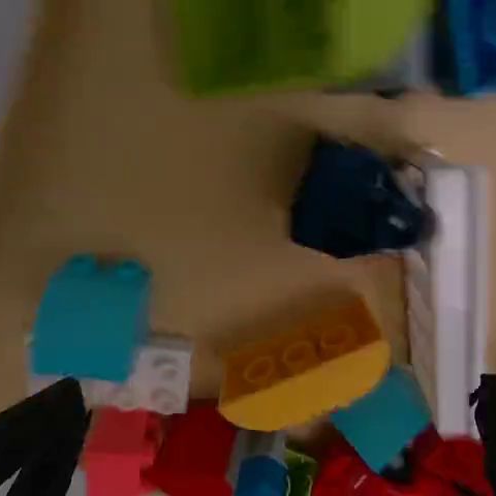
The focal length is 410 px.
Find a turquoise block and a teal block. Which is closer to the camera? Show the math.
Turquoise block: pixel (380, 423), depth ≈ 16.1 cm
Teal block: pixel (91, 322), depth ≈ 13.8 cm
Compare the depths: 13.8 < 16.1
Answer: teal block
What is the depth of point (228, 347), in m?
0.171
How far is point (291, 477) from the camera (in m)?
0.181
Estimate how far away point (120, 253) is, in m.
0.154
